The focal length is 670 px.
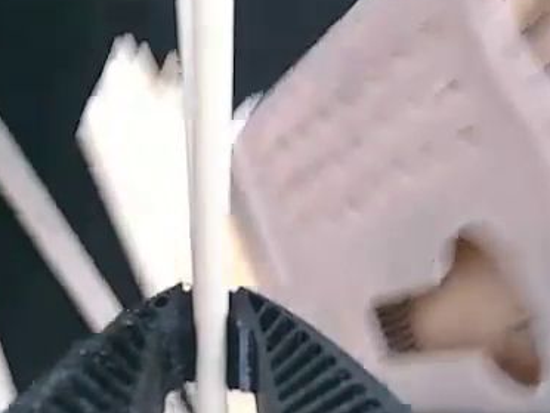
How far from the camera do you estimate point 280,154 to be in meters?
0.273

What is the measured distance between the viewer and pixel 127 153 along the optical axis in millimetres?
271

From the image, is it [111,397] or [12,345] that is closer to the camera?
[111,397]

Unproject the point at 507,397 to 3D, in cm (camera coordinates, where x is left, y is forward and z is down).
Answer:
(-6.8, 19.8, 5.6)

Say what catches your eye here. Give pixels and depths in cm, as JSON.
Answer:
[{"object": "basket", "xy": [417, 200], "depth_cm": 21.2}]

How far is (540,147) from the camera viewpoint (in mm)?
169

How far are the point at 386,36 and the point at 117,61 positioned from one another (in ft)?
0.413

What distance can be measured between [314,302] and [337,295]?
0.018 metres

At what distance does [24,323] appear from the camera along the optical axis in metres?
0.244

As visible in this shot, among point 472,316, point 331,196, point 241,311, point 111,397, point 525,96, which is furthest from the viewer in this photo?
point 331,196

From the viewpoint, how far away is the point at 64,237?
0.254 metres

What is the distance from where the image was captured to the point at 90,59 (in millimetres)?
279

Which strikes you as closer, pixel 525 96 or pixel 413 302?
pixel 525 96

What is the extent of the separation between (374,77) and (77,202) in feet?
0.410

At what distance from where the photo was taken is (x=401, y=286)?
8.94 inches

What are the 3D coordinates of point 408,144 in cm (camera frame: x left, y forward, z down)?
(-4.2, 21.0, -1.9)

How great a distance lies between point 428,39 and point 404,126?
0.096ft

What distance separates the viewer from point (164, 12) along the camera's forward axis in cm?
29.8
